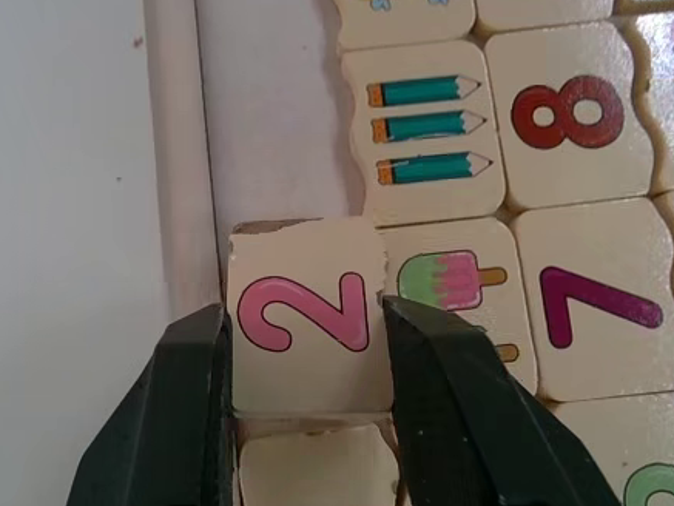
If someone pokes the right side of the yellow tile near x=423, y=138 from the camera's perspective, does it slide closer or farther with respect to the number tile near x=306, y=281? closer
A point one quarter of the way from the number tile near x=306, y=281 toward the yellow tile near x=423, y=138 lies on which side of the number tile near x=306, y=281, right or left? right
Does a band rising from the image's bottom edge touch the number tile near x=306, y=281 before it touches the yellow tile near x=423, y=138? yes
